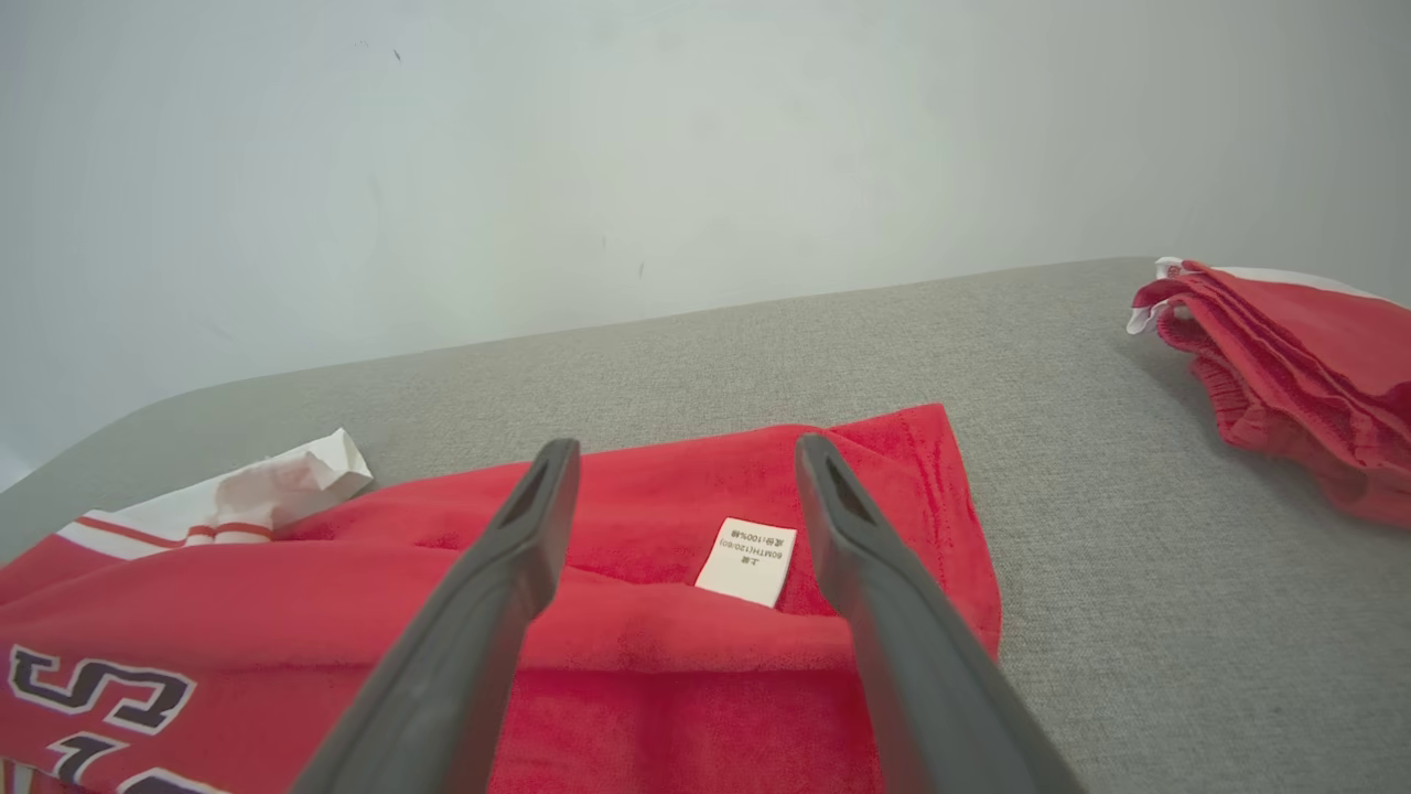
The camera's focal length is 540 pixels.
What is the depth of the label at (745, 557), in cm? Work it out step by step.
Actual size ≈ 2.8 cm
Edge pixels: (712, 548), (787, 570)
Size in the image = √((787 - 712)² + (570 - 548)²) = 78 px
Distance from the camera = focal length × actual size / size in the image = 540 × 2.8 / 78 = 19.4 cm
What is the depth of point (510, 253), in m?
0.593
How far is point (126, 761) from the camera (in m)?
0.162
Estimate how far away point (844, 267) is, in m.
0.574
